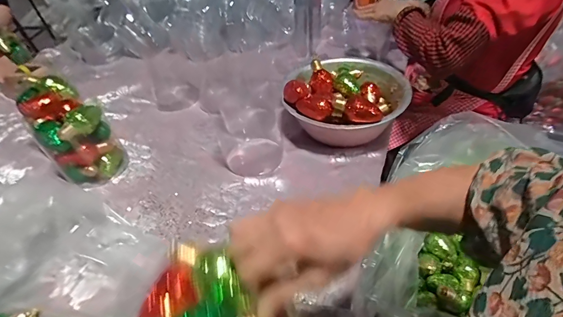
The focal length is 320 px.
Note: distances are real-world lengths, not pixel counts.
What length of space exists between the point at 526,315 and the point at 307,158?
525mm

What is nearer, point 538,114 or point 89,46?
point 89,46

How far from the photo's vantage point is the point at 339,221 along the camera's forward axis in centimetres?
23.7

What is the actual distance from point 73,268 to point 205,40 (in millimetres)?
764

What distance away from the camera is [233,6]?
1106mm

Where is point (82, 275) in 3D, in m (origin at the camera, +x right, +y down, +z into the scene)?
(-0.335, 0.199, 0.570)

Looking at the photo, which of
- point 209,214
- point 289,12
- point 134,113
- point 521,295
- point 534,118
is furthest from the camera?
point 534,118

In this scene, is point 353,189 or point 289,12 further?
point 289,12

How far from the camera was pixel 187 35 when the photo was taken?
1.050 metres

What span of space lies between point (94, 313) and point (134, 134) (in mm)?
452

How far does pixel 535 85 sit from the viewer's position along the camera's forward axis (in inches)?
32.36

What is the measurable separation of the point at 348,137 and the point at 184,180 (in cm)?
36.8

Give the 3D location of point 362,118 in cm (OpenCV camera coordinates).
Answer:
(16.1, -7.8, 62.2)

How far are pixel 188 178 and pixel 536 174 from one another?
620mm

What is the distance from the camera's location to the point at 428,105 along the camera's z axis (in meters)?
0.890

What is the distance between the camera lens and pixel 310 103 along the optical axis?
0.646 meters

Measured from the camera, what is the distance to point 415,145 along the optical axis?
0.767m

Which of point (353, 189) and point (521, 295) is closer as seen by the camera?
point (521, 295)

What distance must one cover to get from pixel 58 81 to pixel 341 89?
622 mm

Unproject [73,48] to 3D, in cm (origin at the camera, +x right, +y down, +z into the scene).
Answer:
(-74.5, -39.6, 124.2)

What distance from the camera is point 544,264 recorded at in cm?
19.6

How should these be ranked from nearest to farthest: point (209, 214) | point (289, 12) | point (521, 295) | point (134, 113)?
point (521, 295) < point (209, 214) < point (134, 113) < point (289, 12)

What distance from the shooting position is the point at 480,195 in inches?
11.97
